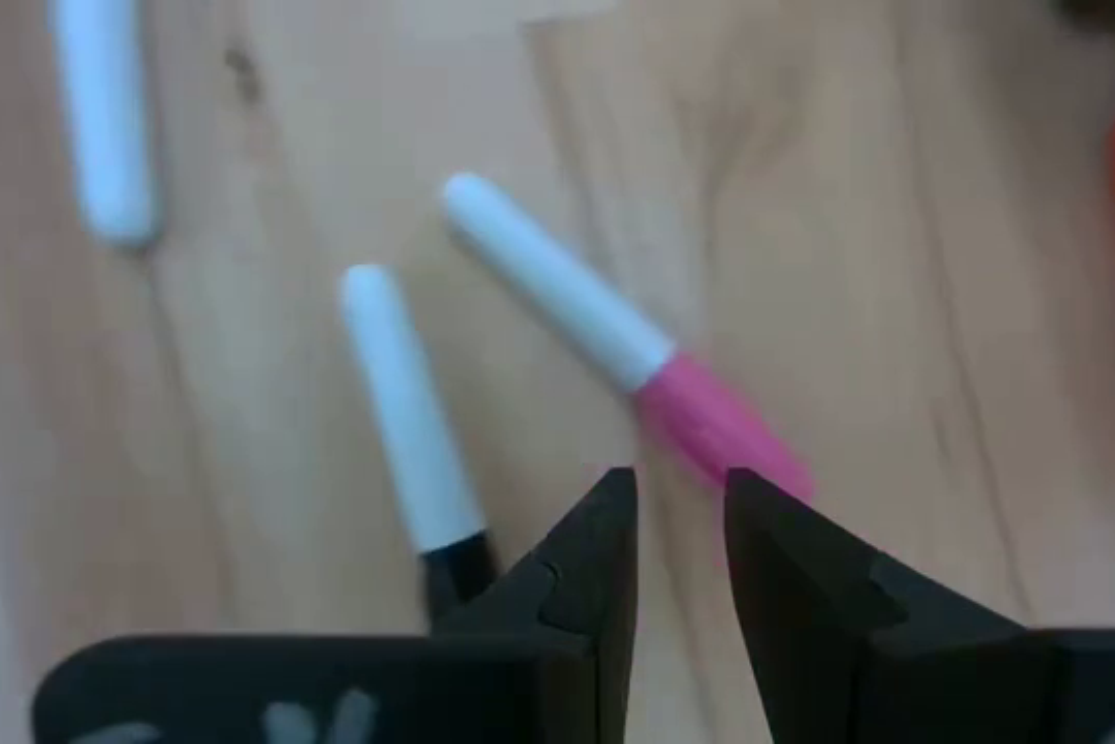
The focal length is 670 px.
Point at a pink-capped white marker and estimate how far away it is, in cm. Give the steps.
Location: (688, 406)
Edge pixels: (604, 366), (647, 319)
Apparent size = √((647 − 604)² + (366 − 319)²) = 64 px
Actual size ≈ 1.2 cm
Distance = focal length × actual size / apparent size = 670 × 1.2 / 64 = 12.6 cm
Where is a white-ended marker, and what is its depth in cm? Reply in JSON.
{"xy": [129, 228], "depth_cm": 11.6}
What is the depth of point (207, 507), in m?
0.118
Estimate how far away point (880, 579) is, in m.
0.068
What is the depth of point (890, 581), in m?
0.067
